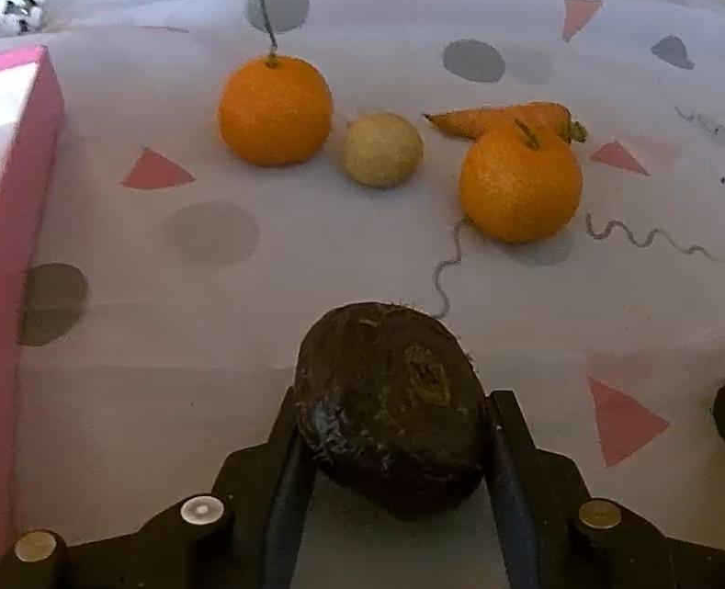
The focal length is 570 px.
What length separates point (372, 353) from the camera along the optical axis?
0.100 m

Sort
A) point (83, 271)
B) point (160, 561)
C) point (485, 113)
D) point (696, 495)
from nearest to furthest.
point (160, 561) < point (696, 495) < point (83, 271) < point (485, 113)

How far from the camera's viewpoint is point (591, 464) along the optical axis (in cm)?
12.7

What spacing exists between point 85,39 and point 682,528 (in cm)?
28.7

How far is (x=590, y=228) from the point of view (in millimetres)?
183

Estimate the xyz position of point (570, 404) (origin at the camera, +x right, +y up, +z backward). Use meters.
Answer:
(0.054, -0.029, -0.139)

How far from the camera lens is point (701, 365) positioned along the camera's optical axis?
14.9 cm

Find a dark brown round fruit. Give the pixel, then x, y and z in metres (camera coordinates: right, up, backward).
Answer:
[394, 405], at (0.005, -0.019, -0.096)

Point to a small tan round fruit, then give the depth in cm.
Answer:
[382, 150], 17.7 cm

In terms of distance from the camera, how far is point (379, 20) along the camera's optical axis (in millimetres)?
251

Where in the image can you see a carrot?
[500,118]

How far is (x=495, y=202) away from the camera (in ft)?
0.530

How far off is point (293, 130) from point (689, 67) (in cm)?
25.0

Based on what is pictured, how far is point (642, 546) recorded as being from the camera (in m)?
0.066

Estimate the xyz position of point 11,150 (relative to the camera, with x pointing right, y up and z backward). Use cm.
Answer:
(-10.3, 4.0, -13.8)

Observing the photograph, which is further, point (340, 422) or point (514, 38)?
point (514, 38)

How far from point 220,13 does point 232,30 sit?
1.2cm

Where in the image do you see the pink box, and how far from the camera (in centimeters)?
(8, 240), 13.2 centimeters

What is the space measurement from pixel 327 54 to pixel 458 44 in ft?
0.216

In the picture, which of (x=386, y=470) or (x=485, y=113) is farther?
(x=485, y=113)

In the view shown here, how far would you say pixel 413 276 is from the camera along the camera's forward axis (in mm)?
163
